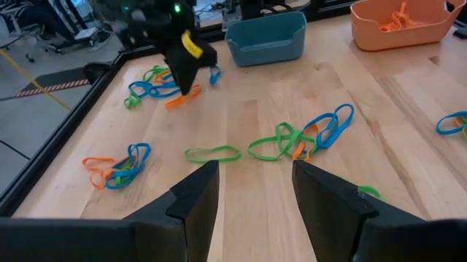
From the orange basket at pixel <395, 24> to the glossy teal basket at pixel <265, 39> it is 0.244 m.
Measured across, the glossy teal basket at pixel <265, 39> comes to 0.141 m.
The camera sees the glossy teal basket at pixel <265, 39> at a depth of 0.519 m.
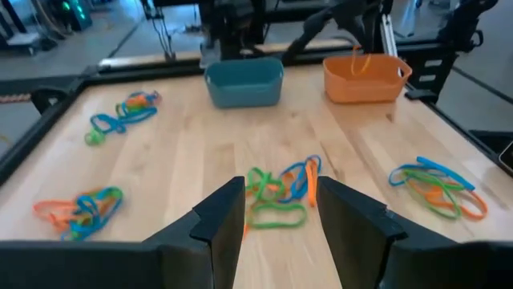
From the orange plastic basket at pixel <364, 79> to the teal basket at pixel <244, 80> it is 0.260 m.
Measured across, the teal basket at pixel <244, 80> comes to 0.142 m.
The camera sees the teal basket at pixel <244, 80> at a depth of 0.567 m.
